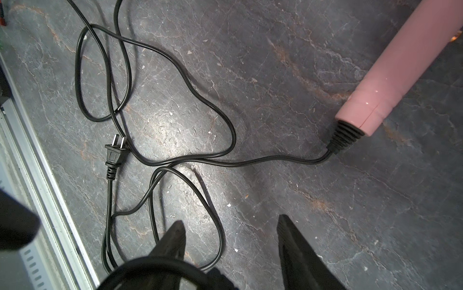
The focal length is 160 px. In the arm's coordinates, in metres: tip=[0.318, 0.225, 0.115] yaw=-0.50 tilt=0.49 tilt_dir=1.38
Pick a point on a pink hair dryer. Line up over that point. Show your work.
Pink hair dryer: pixel (418, 29)
Where the gripper would land: (242, 185)
Error right in the image: about 0.146 m
Error up in the image: about 0.136 m
Image right, in the arm's axes = (cos(yaw), sin(yaw)) = (cos(-0.50), sin(-0.50)) = (0.878, -0.479)
Image up, in the arm's axes = (-sin(yaw), cos(yaw)) = (0.479, 0.878)
Move = error right * image right + error up * image up = 0.146 * (0.878, -0.479) + 0.136 * (0.479, 0.878) = (0.193, 0.049) m
Goal = tip + move = (0.318, 0.225) + (0.193, 0.049) = (0.511, 0.274) m
Distance to move = sqrt(0.193^2 + 0.049^2) = 0.199 m
Lined up already (within 0.02 m)? 0.199 >= 0.02, so no
